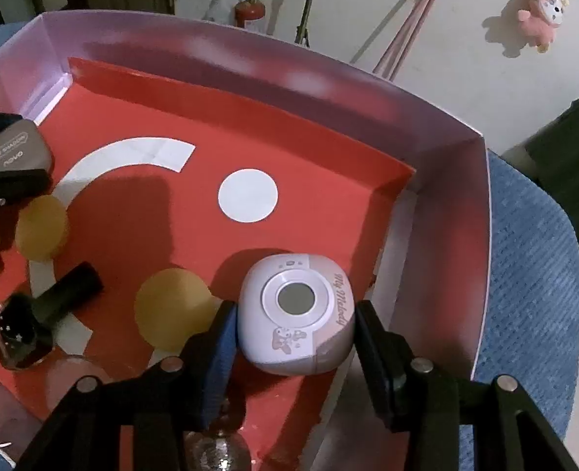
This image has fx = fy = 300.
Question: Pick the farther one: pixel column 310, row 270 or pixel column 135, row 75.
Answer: pixel column 135, row 75

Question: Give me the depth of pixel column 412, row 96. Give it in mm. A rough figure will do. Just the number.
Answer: 120

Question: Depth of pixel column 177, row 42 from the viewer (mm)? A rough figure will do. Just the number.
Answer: 133

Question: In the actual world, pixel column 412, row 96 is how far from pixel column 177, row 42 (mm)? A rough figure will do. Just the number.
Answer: 128

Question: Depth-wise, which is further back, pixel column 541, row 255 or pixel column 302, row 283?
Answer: pixel column 541, row 255

